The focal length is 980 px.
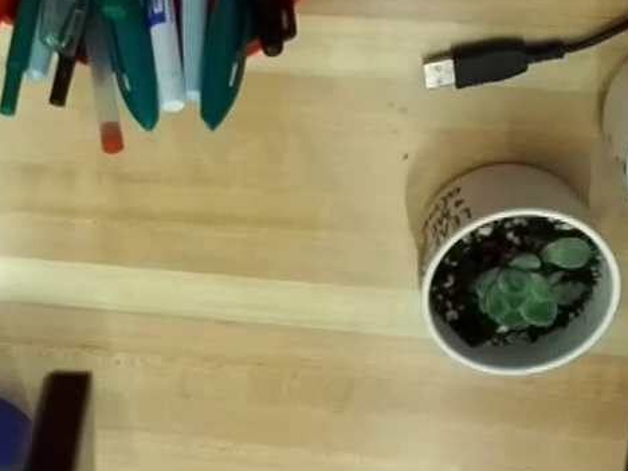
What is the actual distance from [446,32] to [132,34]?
0.150 m

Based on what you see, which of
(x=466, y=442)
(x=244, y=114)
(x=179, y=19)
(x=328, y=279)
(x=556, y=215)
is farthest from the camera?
(x=466, y=442)

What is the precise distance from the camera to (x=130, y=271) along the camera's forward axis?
495mm

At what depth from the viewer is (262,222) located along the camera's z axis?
481 mm

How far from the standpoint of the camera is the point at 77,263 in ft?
1.618

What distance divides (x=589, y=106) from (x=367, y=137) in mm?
96

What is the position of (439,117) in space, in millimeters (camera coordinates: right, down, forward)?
(55, -52, 456)

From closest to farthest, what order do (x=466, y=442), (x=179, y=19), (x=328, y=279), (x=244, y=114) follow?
(x=179, y=19) < (x=244, y=114) < (x=328, y=279) < (x=466, y=442)

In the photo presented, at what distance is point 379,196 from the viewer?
1.556ft

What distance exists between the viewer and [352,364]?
20.38 inches

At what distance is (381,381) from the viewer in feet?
1.714

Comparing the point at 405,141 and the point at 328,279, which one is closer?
the point at 405,141

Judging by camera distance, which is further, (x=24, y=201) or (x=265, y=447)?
(x=265, y=447)

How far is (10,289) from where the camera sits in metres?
0.502

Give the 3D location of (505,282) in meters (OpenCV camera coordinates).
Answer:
(0.081, 0.021, 0.436)

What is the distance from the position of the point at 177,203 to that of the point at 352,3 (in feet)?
0.408

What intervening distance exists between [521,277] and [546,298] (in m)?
0.015

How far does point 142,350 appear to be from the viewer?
1.698ft

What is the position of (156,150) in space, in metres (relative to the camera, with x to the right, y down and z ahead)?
(-0.075, -0.040, 0.465)

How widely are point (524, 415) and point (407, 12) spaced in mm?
223

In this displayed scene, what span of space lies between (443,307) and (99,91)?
0.191 meters

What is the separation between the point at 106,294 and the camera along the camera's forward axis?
0.502 m
